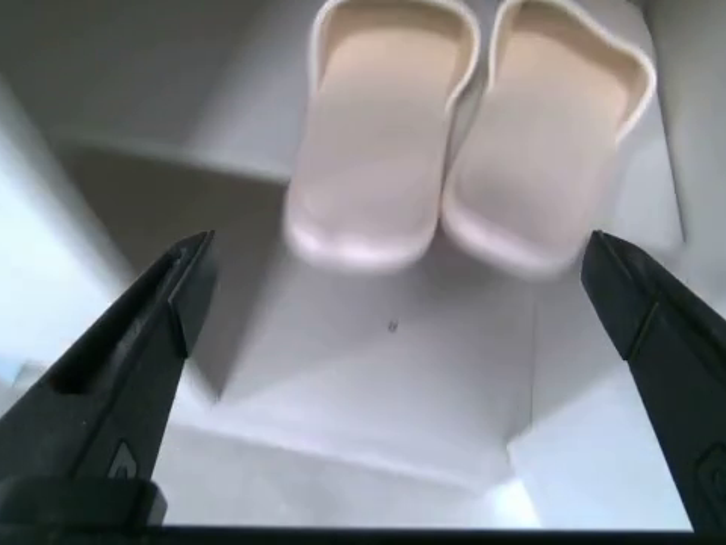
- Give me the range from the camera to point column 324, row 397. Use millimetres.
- 430 mm
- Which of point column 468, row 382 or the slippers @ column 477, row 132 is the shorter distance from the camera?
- the slippers @ column 477, row 132
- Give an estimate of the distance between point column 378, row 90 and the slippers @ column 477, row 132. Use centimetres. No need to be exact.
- 6 cm
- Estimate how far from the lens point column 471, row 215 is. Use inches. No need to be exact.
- 9 in
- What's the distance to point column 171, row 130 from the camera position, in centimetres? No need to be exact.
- 28 cm
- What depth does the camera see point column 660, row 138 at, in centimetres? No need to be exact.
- 28 cm
